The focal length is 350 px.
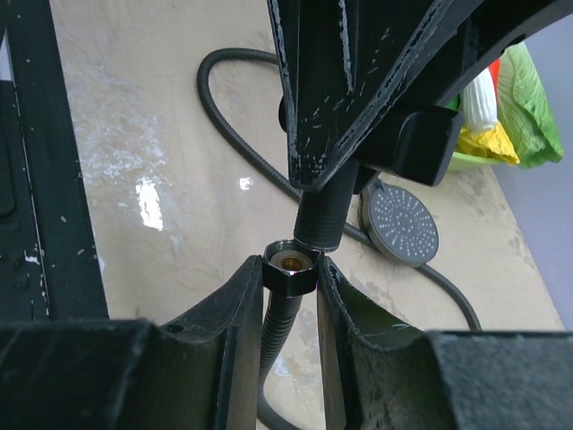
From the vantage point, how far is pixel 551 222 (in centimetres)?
63.1

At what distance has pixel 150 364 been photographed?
1.52 inches

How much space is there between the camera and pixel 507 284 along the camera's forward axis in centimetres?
59.0

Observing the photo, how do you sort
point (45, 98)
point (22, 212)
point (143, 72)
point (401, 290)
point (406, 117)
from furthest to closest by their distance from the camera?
point (401, 290), point (143, 72), point (45, 98), point (22, 212), point (406, 117)

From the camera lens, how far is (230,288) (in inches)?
4.09

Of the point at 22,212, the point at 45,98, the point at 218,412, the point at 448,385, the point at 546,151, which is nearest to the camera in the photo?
the point at 448,385

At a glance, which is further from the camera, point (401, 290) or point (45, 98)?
point (401, 290)

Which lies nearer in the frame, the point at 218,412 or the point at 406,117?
the point at 218,412

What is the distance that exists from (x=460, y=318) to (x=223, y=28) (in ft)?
1.71

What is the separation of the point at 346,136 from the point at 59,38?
0.39m

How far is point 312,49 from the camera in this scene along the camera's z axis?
0.373ft

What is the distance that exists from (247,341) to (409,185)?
0.51m

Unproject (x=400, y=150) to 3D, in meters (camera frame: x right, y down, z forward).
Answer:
(0.034, -0.022, 0.112)

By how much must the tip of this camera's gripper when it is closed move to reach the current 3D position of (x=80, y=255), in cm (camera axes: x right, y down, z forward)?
(-18.5, 1.3, 15.6)

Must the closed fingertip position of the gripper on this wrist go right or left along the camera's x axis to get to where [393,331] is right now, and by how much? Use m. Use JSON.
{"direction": "right", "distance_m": 0.022}

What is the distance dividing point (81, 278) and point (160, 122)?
0.588ft

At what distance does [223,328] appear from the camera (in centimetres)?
7.4

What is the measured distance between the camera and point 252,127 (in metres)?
0.44

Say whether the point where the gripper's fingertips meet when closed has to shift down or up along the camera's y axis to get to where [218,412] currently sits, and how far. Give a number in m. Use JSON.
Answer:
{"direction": "down", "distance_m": 0.019}

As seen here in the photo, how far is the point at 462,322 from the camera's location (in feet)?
1.65

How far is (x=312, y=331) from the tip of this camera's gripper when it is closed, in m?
0.26

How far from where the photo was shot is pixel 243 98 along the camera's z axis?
446mm

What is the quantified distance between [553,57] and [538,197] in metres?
0.24

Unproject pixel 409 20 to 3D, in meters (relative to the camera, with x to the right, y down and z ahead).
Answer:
(0.031, -0.054, 0.094)

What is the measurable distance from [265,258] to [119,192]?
10.04 inches

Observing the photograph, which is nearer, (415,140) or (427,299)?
(415,140)

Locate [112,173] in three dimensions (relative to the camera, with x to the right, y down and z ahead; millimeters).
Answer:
(-175, -45, 337)
